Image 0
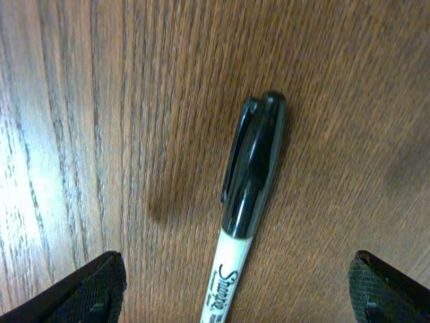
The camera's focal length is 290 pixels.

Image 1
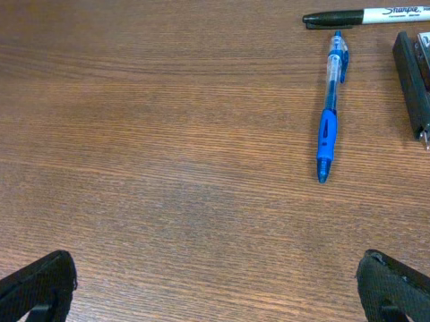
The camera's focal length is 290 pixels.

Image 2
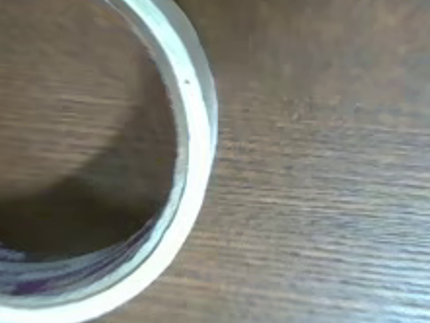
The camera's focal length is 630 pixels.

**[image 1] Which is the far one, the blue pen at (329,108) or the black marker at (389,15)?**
the black marker

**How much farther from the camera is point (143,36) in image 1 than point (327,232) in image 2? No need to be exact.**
15cm

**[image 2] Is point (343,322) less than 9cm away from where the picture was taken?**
no

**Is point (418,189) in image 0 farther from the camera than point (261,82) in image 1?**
no

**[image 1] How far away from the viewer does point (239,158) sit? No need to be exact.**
22cm

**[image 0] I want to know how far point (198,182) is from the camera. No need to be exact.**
11cm

